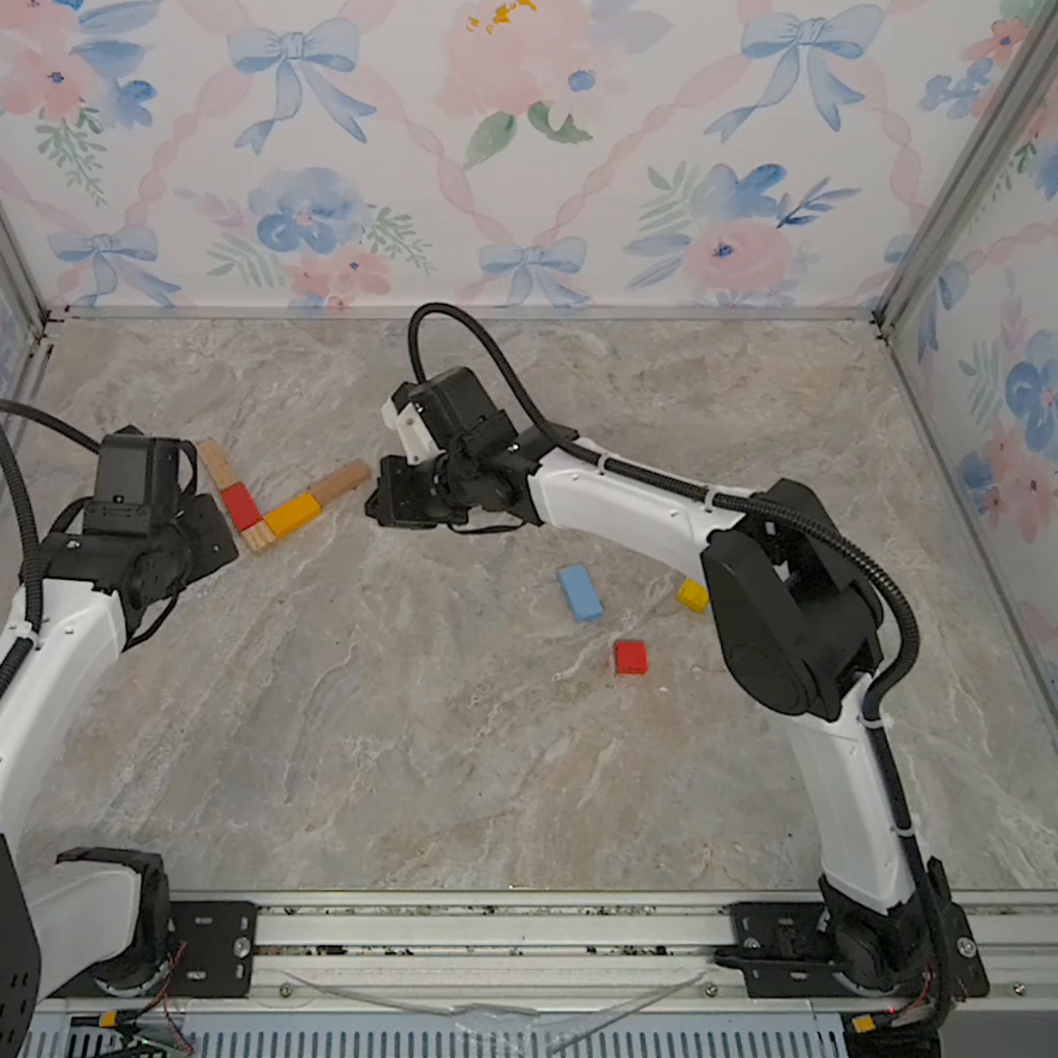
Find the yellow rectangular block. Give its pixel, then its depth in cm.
(294, 513), 102.7 cm
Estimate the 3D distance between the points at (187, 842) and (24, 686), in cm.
39.5
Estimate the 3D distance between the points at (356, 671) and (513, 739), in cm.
17.1
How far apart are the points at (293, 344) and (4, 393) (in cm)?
39.7
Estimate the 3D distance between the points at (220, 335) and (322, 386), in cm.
16.8
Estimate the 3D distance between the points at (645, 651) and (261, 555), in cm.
42.5
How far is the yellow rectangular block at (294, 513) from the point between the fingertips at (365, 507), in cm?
10.9
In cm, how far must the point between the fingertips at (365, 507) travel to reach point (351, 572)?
8.2
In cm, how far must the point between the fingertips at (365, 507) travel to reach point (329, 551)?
8.2
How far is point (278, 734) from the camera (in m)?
0.878
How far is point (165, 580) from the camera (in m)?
0.648
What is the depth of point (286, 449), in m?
1.094
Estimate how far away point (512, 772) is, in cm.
85.6
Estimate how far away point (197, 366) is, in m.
1.176
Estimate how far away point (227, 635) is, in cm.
94.0
